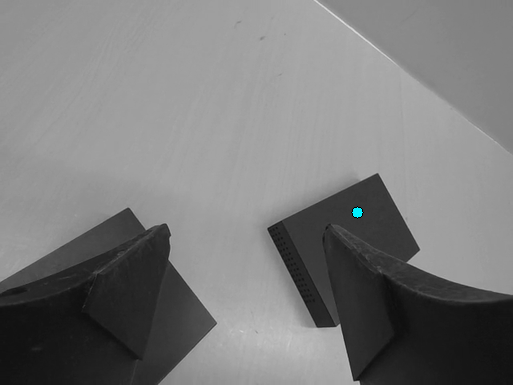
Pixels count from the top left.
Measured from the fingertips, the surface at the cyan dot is 20.1 cm away.
